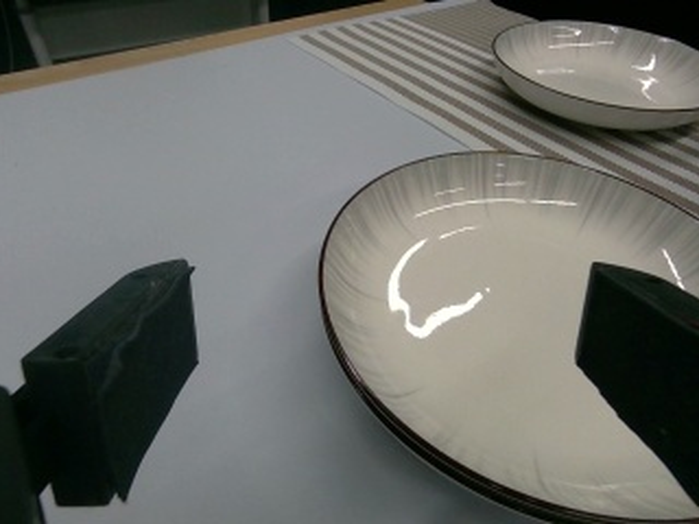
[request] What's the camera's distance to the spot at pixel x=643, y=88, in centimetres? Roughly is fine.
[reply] about 41 cm
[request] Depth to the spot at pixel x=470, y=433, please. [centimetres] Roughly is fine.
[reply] about 17 cm
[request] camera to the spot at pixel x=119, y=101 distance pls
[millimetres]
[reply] about 362 mm
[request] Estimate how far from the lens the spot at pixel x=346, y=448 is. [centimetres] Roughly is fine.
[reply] about 18 cm
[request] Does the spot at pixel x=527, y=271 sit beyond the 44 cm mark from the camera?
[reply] no
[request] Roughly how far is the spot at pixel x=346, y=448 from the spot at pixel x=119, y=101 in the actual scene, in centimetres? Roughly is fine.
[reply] about 32 cm
